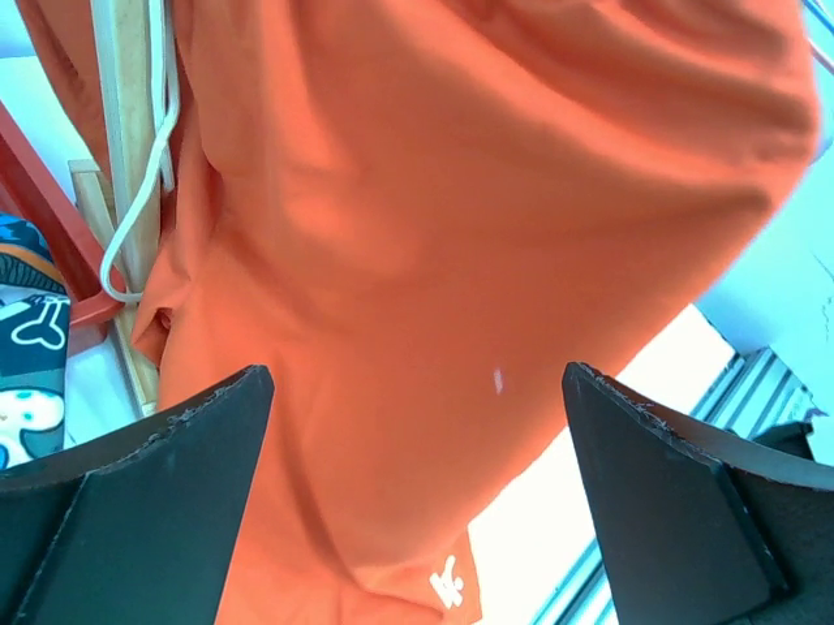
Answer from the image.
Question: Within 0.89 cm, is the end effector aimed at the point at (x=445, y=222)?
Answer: no

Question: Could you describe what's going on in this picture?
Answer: A large piece of orange fabric hangs in front of the camera, filling most of the view between two dark gripper fingers. On the left are pale wooden-looking bars, a white cord, a reddish bar and a dark patterned cloth. The background is bright, with some striped material at the lower right.

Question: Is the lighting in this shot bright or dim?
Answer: Bright

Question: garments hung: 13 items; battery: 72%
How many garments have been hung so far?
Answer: 13 items

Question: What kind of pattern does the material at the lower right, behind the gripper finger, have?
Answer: Dark and light stripes

